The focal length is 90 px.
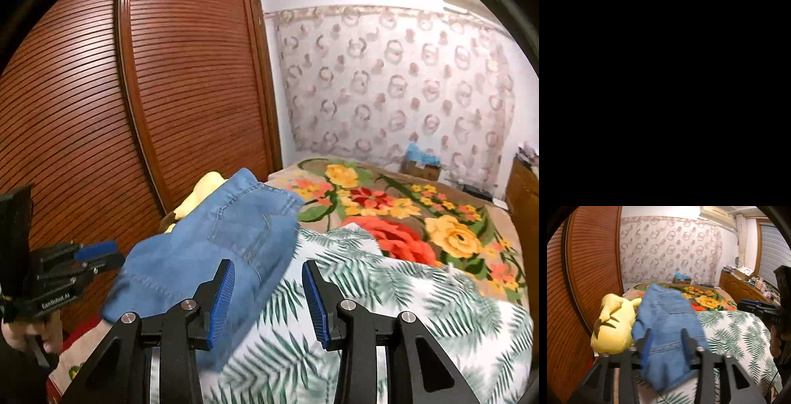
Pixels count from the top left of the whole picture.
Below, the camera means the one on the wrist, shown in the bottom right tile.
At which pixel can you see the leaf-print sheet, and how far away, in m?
(730, 327), 0.315 m

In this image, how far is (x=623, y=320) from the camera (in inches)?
16.99

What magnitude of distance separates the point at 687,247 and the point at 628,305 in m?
1.62

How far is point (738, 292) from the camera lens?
52.55 inches

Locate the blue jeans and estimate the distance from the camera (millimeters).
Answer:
(667, 312), 244 millimeters

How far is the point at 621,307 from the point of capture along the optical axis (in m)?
0.47

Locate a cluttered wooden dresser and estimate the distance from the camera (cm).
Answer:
(740, 288), 126.0 cm

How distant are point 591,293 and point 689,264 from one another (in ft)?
5.62

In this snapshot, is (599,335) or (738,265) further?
(738,265)

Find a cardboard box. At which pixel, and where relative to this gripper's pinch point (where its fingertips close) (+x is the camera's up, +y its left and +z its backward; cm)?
(681, 279), offset (56.4, -27.6, -154.9)

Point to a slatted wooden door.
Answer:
(585, 266)

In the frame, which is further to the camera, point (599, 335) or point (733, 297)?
point (733, 297)

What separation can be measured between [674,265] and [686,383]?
71.88 inches

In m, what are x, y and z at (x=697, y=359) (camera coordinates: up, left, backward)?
(-0.042, -0.025, -0.066)

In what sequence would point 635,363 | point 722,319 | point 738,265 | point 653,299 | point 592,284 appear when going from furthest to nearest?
point 738,265 → point 592,284 → point 722,319 → point 653,299 → point 635,363

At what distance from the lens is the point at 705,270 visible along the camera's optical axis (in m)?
1.73

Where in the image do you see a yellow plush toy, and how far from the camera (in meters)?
(612, 327), 0.356 meters

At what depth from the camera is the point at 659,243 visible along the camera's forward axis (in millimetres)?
1430

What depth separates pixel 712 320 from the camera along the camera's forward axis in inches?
13.52

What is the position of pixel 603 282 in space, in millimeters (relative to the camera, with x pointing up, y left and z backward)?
(203, 499, -599)

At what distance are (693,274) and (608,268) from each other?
1.58 m

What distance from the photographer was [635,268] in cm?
165.6

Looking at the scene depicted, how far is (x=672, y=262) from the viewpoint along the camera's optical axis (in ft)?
5.43
